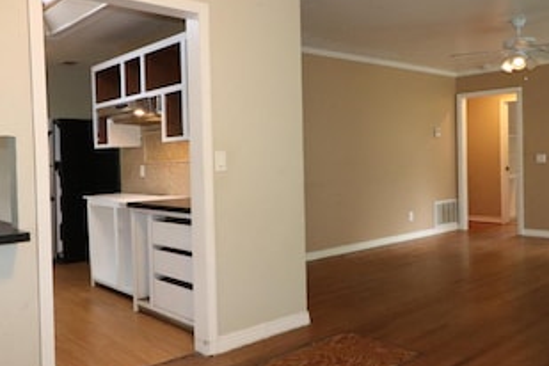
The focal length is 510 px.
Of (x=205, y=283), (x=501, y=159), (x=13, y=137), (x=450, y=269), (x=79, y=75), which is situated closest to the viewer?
(x=13, y=137)

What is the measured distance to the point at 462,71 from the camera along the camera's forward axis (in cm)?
790

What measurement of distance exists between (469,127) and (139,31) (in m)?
6.47

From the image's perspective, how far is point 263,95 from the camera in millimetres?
3350

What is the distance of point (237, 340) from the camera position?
127 inches

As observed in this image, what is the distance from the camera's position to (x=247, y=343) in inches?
129

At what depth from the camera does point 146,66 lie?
4323mm

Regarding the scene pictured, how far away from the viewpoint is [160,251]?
3.76 m

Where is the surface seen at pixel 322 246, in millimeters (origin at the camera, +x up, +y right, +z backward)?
(-755, 569, -6137)

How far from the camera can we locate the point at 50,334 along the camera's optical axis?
2445 mm

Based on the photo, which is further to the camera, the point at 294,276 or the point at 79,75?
the point at 79,75

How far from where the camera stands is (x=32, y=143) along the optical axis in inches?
94.1

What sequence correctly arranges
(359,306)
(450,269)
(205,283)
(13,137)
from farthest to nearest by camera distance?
(450,269) > (359,306) > (205,283) > (13,137)

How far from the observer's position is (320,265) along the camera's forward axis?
574 cm

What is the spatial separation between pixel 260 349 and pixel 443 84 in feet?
19.5

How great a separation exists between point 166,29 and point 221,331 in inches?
111

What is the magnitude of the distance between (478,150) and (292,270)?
6.60m

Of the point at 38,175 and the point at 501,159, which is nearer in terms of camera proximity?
the point at 38,175

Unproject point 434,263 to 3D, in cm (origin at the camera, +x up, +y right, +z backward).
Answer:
(-88, 175, -564)

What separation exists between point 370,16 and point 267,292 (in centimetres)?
279

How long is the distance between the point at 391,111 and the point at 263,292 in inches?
172

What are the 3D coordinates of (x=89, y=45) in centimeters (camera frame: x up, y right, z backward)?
(143, -192, -516)

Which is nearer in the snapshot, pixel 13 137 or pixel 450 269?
pixel 13 137
